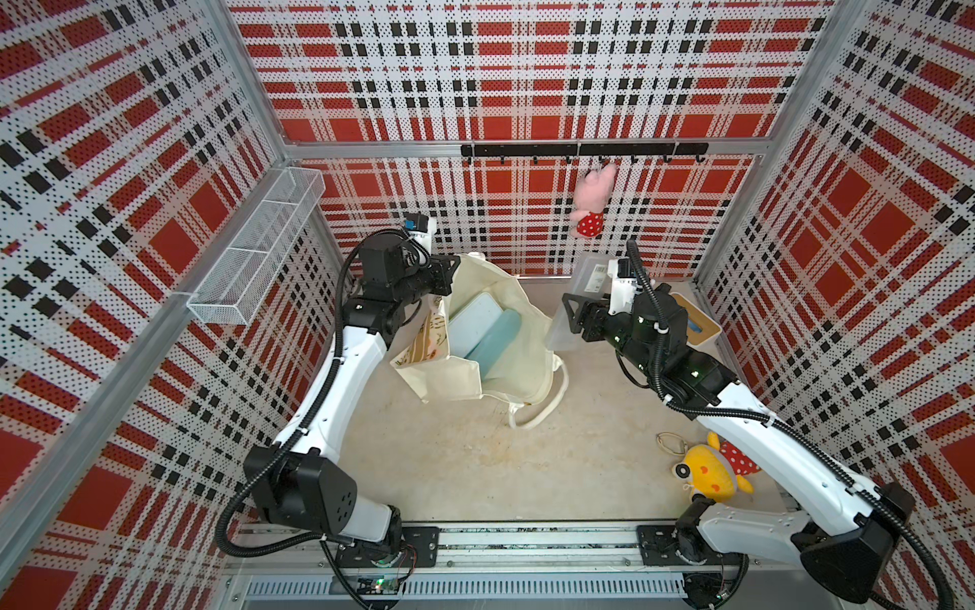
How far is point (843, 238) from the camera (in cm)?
74.1
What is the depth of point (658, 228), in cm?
114.0
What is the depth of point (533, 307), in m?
0.788
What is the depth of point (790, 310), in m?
0.881
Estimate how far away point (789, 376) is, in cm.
89.0
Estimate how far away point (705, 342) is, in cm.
100.1
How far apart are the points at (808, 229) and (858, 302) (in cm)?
20.5
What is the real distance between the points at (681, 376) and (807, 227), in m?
0.616
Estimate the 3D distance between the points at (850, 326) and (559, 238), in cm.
73.2
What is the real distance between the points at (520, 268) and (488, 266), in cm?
51.6
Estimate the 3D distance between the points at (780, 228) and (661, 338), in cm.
67.9
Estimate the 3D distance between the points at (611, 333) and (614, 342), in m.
0.015
